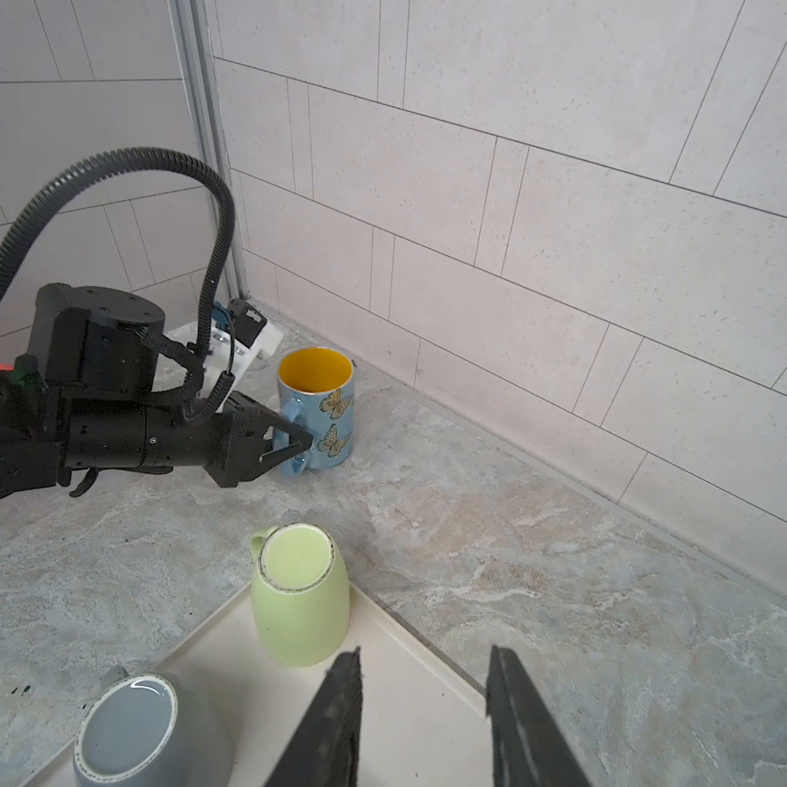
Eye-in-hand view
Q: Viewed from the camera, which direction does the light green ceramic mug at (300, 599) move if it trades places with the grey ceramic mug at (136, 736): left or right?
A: Left
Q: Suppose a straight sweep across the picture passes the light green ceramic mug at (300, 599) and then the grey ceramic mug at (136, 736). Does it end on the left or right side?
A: Left
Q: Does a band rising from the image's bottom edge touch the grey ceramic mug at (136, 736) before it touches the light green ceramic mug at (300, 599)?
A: Yes
